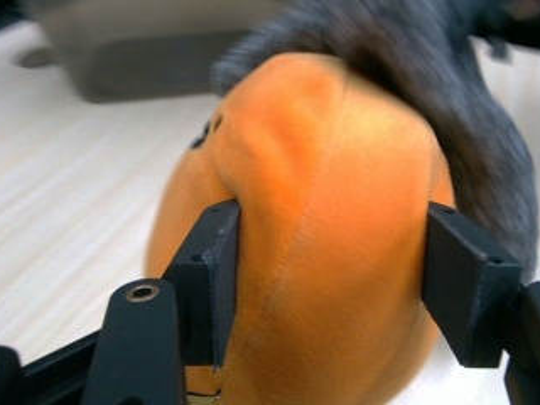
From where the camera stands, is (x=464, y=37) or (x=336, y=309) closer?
(x=336, y=309)

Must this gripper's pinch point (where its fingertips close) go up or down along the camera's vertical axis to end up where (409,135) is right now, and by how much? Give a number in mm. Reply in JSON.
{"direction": "up", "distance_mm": 24}

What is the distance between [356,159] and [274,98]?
27mm

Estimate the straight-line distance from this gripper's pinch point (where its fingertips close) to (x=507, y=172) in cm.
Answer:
6.4

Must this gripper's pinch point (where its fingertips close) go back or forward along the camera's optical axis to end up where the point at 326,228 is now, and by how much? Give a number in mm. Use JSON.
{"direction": "back", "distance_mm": 32}

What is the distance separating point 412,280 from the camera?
84 millimetres

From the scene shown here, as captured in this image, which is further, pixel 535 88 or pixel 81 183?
pixel 535 88

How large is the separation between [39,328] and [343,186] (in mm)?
194

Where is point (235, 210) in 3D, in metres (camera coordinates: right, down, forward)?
(-0.008, 0.002, 0.090)

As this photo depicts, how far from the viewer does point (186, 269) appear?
0.068 metres

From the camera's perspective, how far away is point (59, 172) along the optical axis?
27.8cm

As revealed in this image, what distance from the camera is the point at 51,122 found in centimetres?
31.8

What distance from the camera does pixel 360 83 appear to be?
9.6 cm

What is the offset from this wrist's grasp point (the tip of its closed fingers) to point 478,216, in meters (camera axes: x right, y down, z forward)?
(0.058, -0.002, 0.015)

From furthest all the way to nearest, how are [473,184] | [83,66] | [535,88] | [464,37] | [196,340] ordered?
[535,88], [83,66], [473,184], [464,37], [196,340]

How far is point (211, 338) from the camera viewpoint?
7.1 cm

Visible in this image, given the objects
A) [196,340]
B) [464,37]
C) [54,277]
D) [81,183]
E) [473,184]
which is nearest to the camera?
[196,340]

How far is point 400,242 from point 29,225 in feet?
0.810

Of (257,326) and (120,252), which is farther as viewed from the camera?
(120,252)

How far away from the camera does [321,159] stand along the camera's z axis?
84mm

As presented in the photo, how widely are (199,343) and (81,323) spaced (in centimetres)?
16.0

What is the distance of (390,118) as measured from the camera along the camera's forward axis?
0.292ft

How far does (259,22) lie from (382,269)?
0.272 meters

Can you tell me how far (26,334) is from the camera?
19.9 centimetres

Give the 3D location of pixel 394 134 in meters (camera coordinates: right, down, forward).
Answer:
(0.030, -0.017, 0.087)

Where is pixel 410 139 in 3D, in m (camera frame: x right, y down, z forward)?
(0.035, -0.016, 0.088)

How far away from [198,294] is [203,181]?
0.139ft
